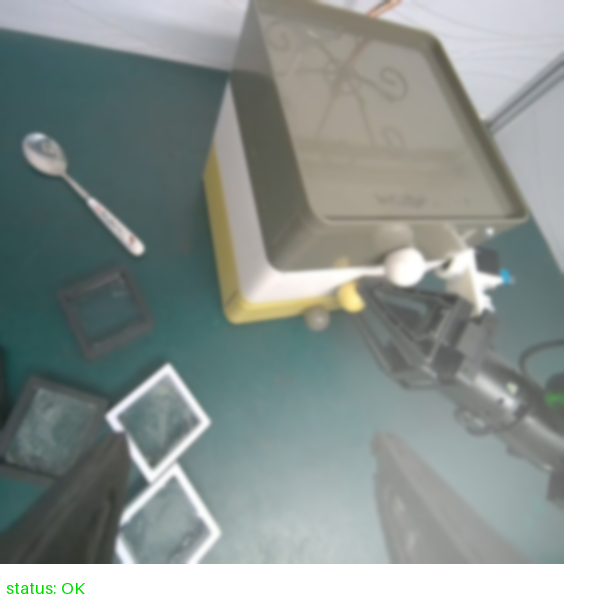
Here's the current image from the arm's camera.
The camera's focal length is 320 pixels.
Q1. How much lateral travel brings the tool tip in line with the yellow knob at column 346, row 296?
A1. Right: 8.8 cm.

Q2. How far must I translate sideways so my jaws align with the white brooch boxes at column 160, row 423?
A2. Left: 8.8 cm.

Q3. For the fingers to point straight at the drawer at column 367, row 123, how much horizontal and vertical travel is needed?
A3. Right: 8.3 cm, up: 7.6 cm.

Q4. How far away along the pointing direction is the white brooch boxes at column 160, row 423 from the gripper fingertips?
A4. ~14.7 cm.

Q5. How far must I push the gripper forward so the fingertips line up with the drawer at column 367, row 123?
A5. ~18.6 cm.

